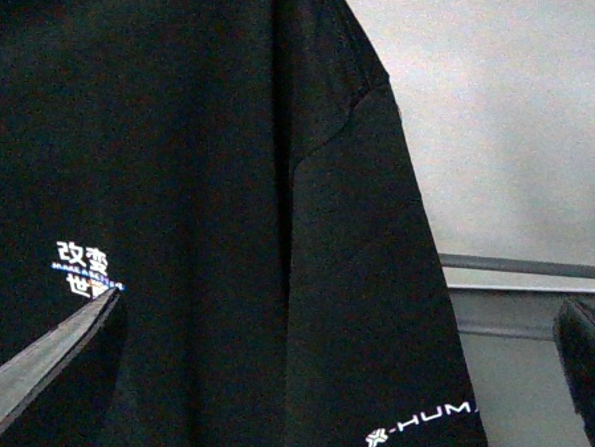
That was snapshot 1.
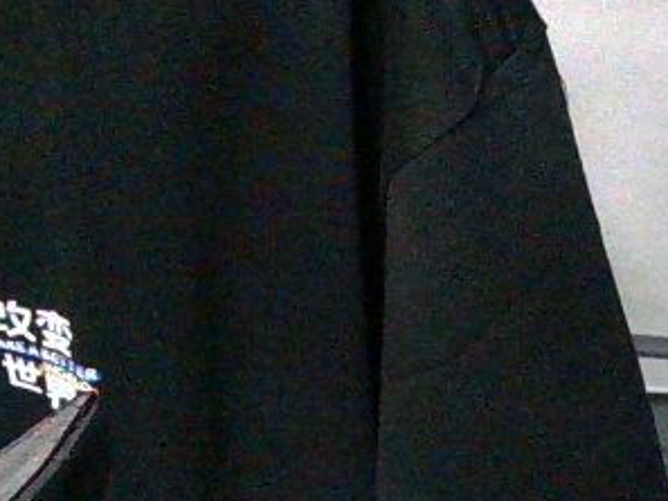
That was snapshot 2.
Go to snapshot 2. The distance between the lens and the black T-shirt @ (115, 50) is 9.7 inches.
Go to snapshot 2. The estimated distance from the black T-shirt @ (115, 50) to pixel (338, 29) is 2.4 inches.
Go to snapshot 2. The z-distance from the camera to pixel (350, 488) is 12.5 inches.
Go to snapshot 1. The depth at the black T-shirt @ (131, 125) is 9.9 inches.
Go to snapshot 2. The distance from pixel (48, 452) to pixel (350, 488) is 9.5 inches.
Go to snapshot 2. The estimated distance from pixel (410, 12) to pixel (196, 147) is 2.9 inches.
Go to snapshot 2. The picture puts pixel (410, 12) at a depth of 9.1 inches.
